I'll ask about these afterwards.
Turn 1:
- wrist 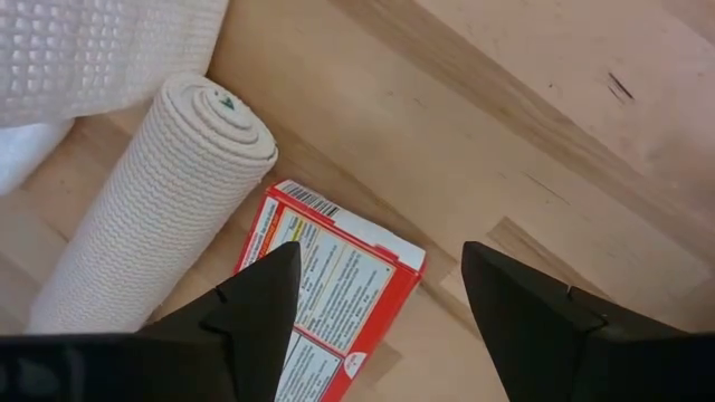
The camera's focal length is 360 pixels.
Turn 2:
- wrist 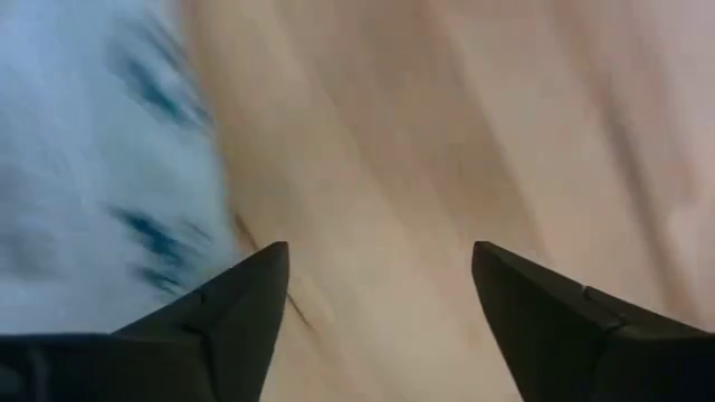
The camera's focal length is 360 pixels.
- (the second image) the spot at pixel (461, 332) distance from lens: 0.156 m
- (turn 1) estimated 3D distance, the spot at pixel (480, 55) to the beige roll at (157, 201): 0.141 m
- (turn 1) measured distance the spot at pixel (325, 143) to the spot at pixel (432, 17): 0.068 m
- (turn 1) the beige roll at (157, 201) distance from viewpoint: 0.145 m
